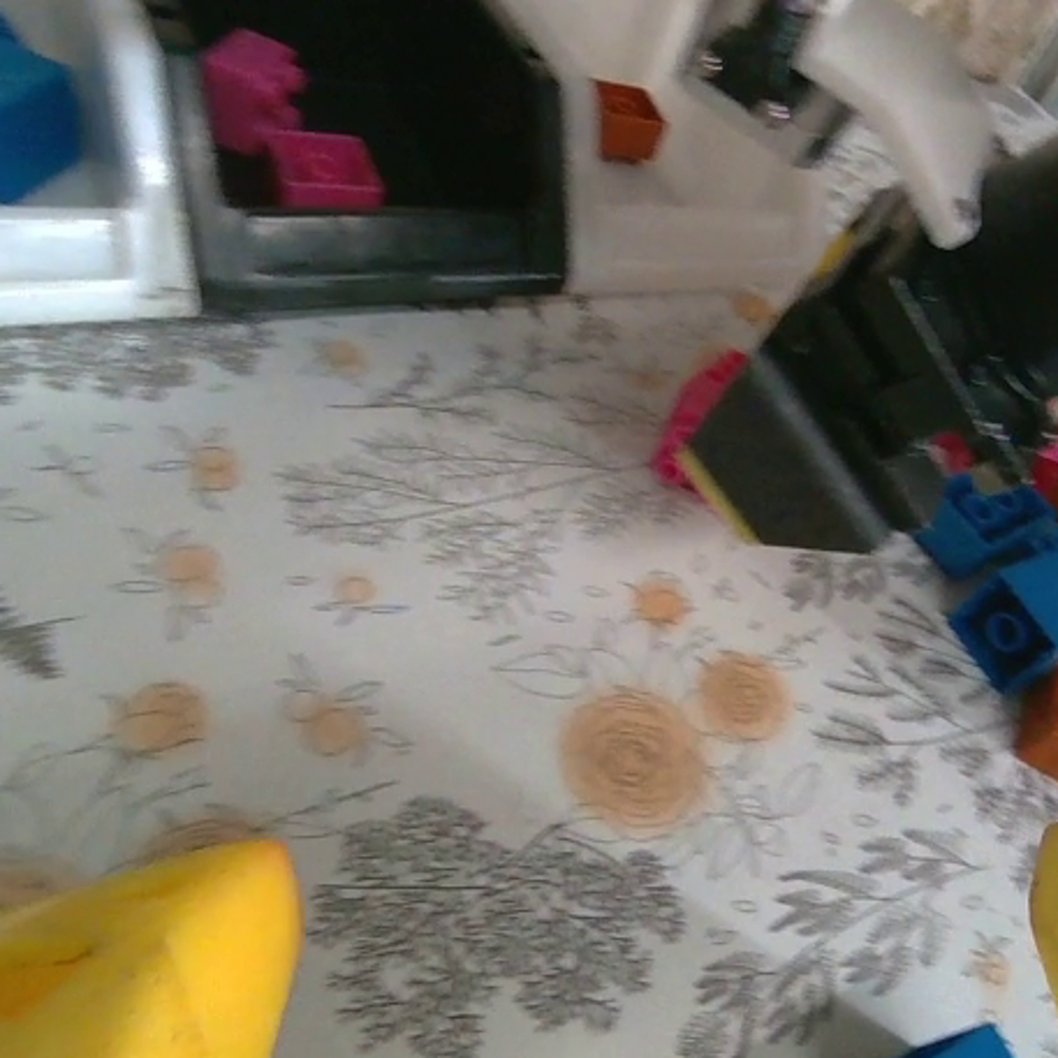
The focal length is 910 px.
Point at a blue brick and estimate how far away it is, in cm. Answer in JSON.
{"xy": [975, 529], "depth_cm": 32.3}
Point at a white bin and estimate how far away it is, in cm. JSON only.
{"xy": [91, 251], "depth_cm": 23.6}
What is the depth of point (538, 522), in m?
0.283
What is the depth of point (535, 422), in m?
0.309
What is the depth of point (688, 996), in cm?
21.0
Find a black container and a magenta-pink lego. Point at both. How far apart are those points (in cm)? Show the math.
Black container: at (445, 93), depth ≈ 34.4 cm
Magenta-pink lego: at (327, 170), depth ≈ 31.4 cm
Offset across the image ≈ 5.4 cm
Depth offset = 34.4 − 31.4 = 3.0 cm
Distance = √(offset across the image² + depth offset²) = √(5.4² + 3.0²) = 6.2 cm
